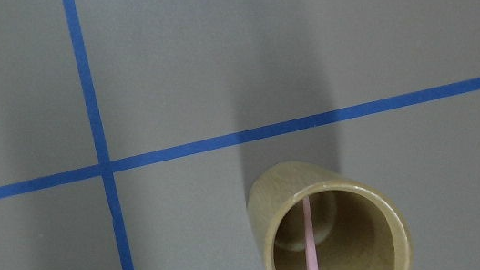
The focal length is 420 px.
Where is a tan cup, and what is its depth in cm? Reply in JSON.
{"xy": [362, 234], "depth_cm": 28.8}
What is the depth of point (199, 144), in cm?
35.6
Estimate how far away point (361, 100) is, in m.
0.351
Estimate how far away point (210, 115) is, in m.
0.355
